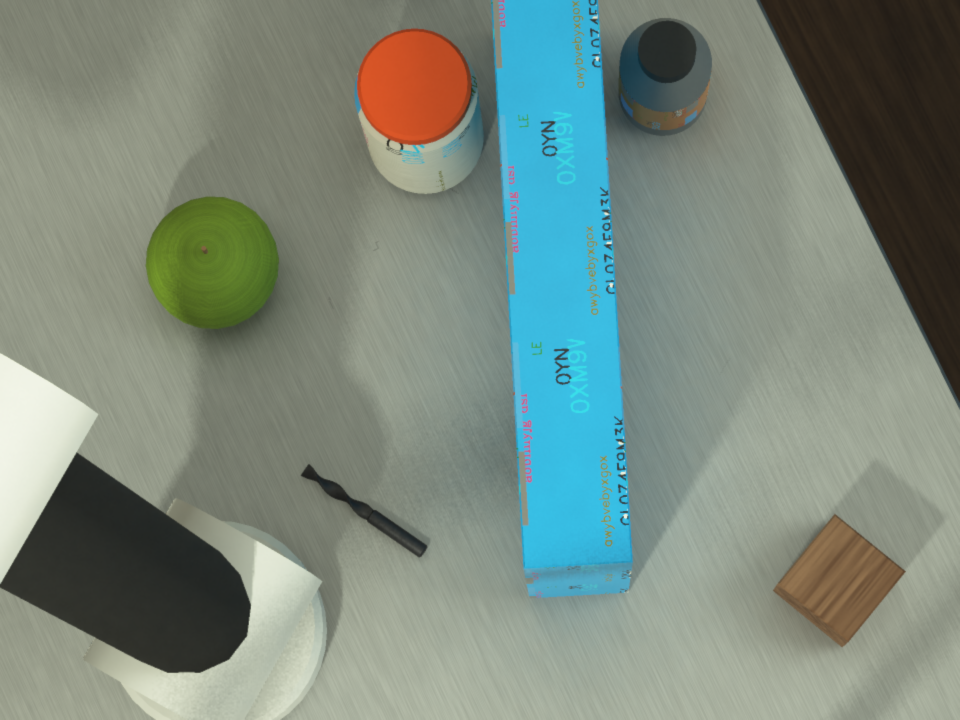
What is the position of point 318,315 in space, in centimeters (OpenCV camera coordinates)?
(-8.7, -2.4, 184.9)

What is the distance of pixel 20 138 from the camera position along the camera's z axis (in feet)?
6.129

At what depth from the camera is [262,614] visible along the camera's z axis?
5.588ft

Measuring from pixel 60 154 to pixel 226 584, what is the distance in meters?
0.322

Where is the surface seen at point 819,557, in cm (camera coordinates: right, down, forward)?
(17.6, 10.2, 177.4)

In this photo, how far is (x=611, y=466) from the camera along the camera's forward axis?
64.98 inches

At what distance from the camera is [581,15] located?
1.684 meters

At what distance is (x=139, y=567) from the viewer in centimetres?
151.4

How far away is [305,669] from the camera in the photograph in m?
1.786

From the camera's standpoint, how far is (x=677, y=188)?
1853 millimetres

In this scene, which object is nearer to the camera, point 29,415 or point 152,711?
point 29,415

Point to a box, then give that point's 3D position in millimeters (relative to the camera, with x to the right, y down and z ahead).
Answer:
(562,298), at (40, -30, 1663)

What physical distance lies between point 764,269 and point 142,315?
336 mm

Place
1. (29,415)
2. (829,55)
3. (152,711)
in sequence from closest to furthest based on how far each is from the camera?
(29,415)
(152,711)
(829,55)

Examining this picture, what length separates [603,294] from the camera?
1.663m

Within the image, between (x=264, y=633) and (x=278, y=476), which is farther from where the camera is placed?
(x=278, y=476)

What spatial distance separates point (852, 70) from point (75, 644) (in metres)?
0.951

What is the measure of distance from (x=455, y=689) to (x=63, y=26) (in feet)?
1.381
